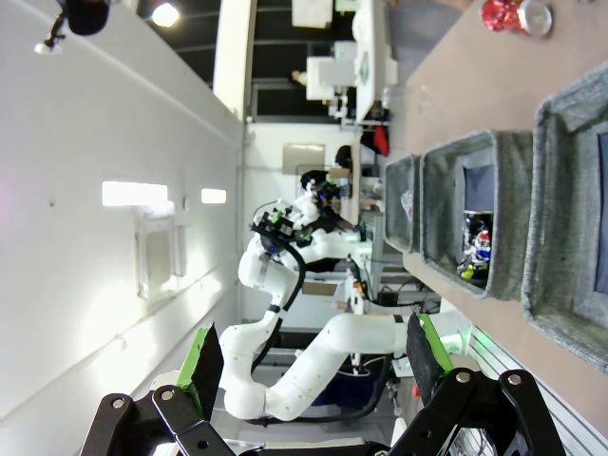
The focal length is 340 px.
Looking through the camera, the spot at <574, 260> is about twenty-nine centimetres away.
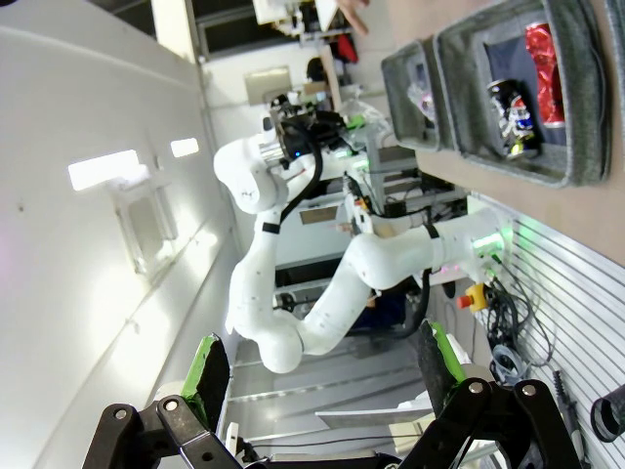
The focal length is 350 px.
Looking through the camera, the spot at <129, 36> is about two hundred eighty-five centimetres away.
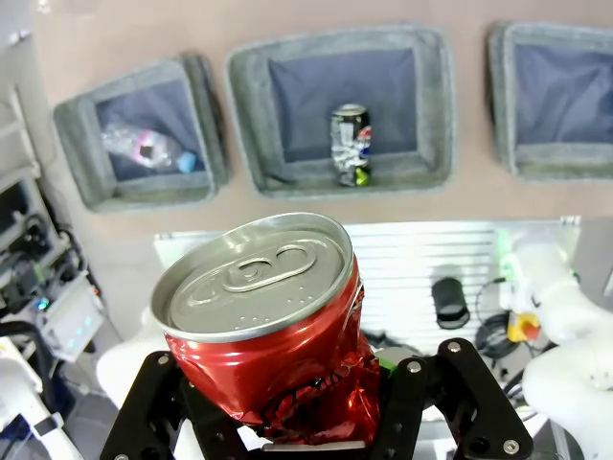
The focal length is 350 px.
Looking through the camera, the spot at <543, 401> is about forty-two centimetres away.
